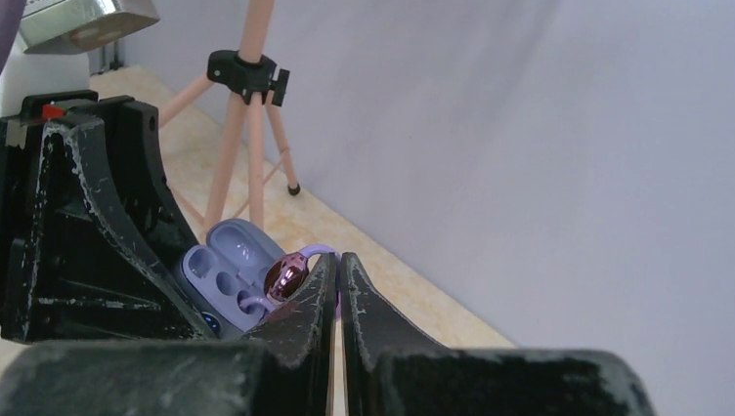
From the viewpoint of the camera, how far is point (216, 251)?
0.211 metres

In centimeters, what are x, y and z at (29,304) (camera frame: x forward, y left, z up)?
(16.4, 13.6, -3.9)

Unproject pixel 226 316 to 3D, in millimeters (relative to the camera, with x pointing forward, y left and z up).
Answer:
(198, 67, -52)

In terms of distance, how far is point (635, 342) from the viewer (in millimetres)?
564

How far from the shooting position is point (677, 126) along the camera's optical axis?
1.416ft

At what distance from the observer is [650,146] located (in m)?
0.450

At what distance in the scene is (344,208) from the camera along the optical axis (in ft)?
2.245

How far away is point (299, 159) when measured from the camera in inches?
26.83

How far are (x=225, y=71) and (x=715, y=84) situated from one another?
0.453m

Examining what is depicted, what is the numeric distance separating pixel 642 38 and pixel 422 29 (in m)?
0.224

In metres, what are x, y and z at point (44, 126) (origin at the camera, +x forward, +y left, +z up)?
(0.153, 0.122, 0.031)

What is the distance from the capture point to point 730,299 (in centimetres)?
48.6

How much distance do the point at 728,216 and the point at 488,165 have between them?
0.249 meters

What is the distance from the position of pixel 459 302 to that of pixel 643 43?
0.417 meters

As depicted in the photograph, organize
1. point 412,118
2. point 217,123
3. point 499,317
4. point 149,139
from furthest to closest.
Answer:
point 217,123
point 499,317
point 412,118
point 149,139

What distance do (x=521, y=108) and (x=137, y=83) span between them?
0.627 meters

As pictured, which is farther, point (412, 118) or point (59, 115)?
point (412, 118)

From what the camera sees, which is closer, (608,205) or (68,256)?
(68,256)

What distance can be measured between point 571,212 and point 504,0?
0.258 metres

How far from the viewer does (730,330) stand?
50.2cm

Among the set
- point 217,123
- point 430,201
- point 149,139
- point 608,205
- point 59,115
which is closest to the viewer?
point 59,115

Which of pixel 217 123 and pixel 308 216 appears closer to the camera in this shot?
pixel 308 216

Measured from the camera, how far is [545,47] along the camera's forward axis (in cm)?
45.2
